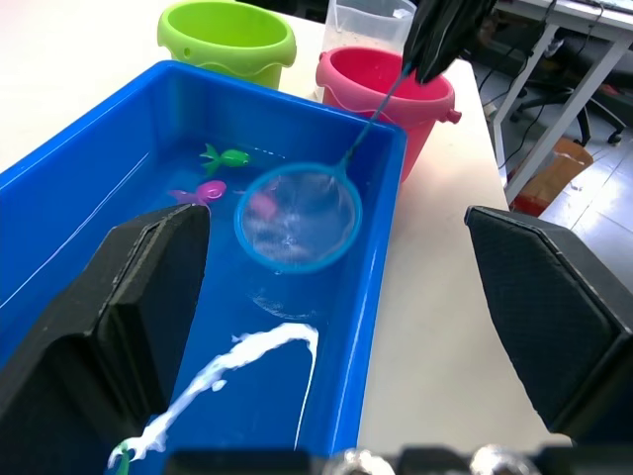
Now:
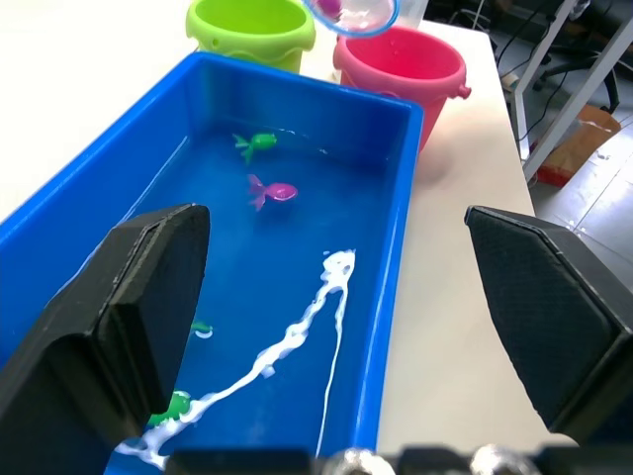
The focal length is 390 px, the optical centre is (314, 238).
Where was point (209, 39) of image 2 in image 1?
[180, 48]
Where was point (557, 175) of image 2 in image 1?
[533, 204]
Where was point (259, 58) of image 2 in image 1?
[234, 71]
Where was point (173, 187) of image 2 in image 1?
[130, 205]
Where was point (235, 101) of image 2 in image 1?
[206, 115]
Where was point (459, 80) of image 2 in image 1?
[449, 104]
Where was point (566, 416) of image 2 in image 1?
on the gripper
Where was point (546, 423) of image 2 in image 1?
on the gripper
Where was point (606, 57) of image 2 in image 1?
[580, 93]
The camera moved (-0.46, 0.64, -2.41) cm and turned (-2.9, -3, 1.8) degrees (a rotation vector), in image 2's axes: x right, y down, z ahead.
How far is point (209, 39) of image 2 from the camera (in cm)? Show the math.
Same point in image 1: (180, 48)
Lens distortion: small
Without the rotation = (180, 48) rotated by (2.9, 3, -1.8) degrees = (193, 31)
Parallax in x = 193 - 209 = -16 px
Pixels from centre = 193 - 314 = -121 px
Depth = (focal length · move right - pixels from centre · move ahead) / parallax = (390 · (-0.46) - (-121) · (-2.41)) / (-16) = (-179.4 - 291.61) / (-16) = -471.01 / (-16) = 29.4 cm
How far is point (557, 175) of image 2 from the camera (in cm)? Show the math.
Same point in image 1: (533, 204)
Lens distortion: small
Without the rotation = (533, 204) rotated by (2.9, 3, -1.8) degrees = (561, 175)
Parallax in x = 561 - 557 = 4 px, too small to triangulate
Depth by eye ≈ 133.4 cm
